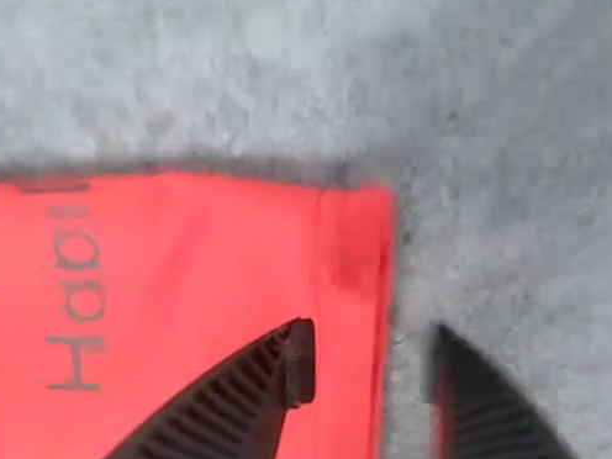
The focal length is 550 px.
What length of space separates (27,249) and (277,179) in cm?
7.5

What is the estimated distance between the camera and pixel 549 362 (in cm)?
16.8

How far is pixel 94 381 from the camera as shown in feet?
0.582

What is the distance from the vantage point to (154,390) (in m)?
0.173

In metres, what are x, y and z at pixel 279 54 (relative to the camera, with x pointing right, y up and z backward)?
(-0.007, 0.045, -0.148)

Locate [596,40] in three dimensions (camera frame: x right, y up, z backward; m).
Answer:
(0.075, 0.049, -0.141)

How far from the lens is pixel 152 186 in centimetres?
16.0

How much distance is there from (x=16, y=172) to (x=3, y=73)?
0.026 metres

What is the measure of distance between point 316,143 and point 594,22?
78 millimetres

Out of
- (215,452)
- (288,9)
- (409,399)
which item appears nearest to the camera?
(215,452)

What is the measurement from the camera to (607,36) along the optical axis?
14.0cm

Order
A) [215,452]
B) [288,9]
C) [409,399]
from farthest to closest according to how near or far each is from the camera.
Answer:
[409,399], [288,9], [215,452]

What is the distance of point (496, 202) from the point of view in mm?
155

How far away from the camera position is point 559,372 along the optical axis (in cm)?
16.9

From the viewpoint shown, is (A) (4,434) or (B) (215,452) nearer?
(B) (215,452)

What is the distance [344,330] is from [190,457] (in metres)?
0.084

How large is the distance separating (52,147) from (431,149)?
0.339ft

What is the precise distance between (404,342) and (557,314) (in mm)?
47

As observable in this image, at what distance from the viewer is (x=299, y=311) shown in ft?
0.538

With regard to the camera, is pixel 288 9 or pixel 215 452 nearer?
pixel 215 452

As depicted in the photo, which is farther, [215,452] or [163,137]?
[163,137]

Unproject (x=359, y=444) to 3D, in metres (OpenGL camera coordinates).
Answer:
(0.017, -0.070, -0.179)

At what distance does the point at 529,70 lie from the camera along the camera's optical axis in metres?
0.144
